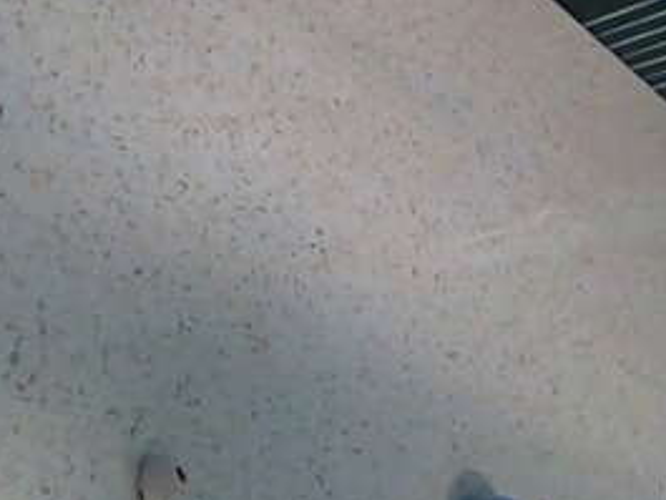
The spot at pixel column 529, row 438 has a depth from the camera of fifty-six centimetres.
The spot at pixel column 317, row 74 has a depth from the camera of forty-seven centimetres.
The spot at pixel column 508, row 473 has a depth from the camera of fifty-three centimetres.
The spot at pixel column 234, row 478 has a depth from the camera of thirty-eight centimetres.
